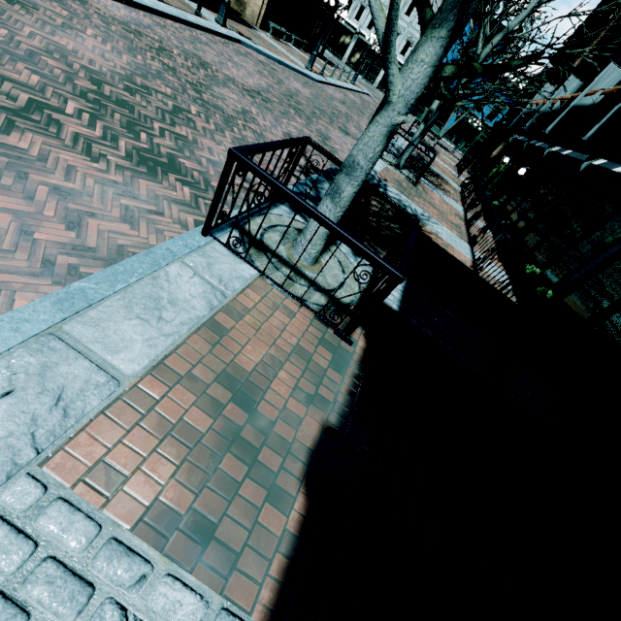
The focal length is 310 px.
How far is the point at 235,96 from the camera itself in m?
8.02

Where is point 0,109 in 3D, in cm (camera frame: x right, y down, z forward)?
(-343, -223, 343)

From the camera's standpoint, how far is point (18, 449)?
1.63 metres

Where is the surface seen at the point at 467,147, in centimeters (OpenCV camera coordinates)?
(1982, -2068, 3928)

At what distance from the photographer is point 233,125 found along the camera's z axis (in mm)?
6621

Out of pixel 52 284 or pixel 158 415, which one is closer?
pixel 158 415

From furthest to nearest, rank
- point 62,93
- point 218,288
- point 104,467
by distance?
point 62,93 → point 218,288 → point 104,467

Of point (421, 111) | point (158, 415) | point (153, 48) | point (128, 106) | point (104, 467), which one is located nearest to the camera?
point (104, 467)

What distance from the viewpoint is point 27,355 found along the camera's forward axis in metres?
1.93

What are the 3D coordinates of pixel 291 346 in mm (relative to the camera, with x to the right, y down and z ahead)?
(-190, 365, 3115)

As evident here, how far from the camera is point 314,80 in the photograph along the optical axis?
16.9 meters

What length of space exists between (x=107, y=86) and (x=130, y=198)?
2.95m

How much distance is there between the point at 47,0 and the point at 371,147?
767 cm

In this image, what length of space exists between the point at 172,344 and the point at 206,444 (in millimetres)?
820

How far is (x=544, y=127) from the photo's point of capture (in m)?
18.8

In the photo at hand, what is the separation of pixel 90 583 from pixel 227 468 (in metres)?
0.82

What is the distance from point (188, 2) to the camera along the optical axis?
41.5 ft

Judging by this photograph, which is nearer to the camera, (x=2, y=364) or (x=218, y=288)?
(x=2, y=364)

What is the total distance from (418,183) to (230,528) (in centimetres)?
1288

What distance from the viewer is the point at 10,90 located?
3719mm

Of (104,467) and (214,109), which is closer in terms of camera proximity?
(104,467)

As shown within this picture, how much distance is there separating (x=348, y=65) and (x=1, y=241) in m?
48.6

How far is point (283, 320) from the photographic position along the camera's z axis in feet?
10.8
